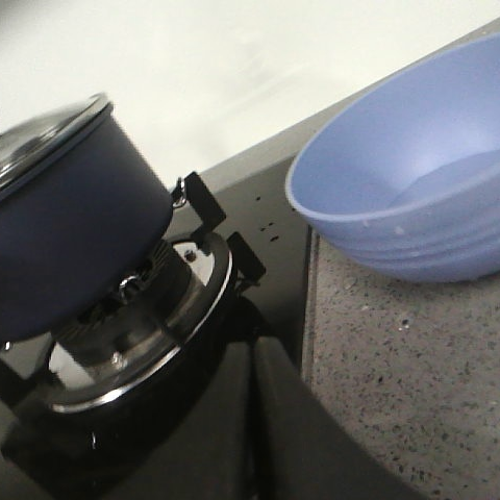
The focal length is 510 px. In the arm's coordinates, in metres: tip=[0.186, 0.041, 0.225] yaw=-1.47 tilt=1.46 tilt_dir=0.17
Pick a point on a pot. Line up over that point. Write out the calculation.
Pot: at (45, 240)
Where the gripper would land: below the image
Gap right in the image ~ -0.125 m
Gap up in the image ~ 0.165 m
Image right, in the arm's axes = (cos(yaw), sin(yaw)) = (cos(-1.47), sin(-1.47)) = (0.101, -0.995)
Image up, in the arm's axes = (-sin(yaw), cos(yaw)) = (0.995, 0.101)
Move = gap right * image right + gap up * image up = -0.125 * (0.101, -0.995) + 0.165 * (0.995, 0.101) = (0.152, 0.141) m
New position = tip + move = (0.186, 0.041) + (0.152, 0.141) = (0.338, 0.182) m
Length of the move = sqrt(0.152**2 + 0.141**2) = 0.207 m
Lined up already (within 0.02 m)? 0.207 >= 0.02, so no
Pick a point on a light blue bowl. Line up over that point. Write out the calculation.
Light blue bowl: at (450, 168)
Where the gripper would land: below the image
Gap right in the image ~ 0.089 m
Gap up in the image ~ 0.202 m
Image right, in the arm's axes = (cos(yaw), sin(yaw)) = (cos(-1.47), sin(-1.47)) = (0.101, -0.995)
Image up, in the arm's axes = (-sin(yaw), cos(yaw)) = (0.995, 0.101)
Move = gap right * image right + gap up * image up = 0.089 * (0.101, -0.995) + 0.202 * (0.995, 0.101) = (0.210, -0.068) m
New position = tip + move = (0.186, 0.041) + (0.210, -0.068) = (0.396, -0.027) m
Length of the move = sqrt(0.210**2 + (-0.068)**2) = 0.221 m
Lined up already (within 0.02 m)? 0.221 >= 0.02, so no
